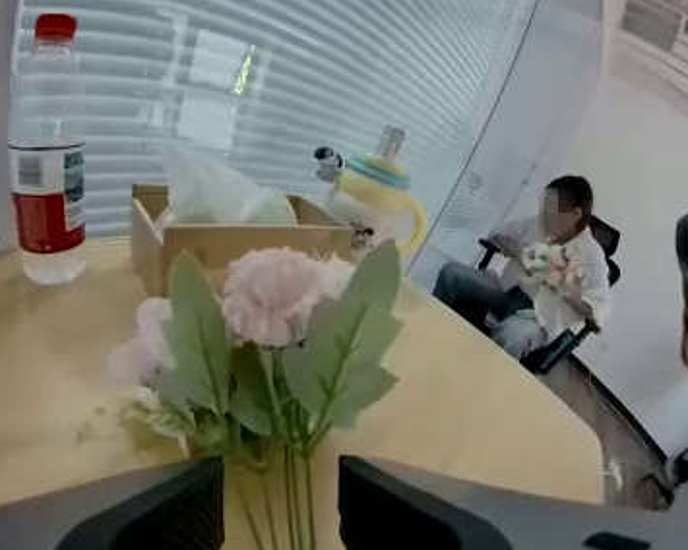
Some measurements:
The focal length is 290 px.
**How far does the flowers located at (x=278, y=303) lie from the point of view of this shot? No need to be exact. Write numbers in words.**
one hundred five millimetres

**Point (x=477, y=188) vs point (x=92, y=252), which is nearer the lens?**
point (x=92, y=252)

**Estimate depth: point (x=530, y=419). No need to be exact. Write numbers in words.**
three hundred five millimetres

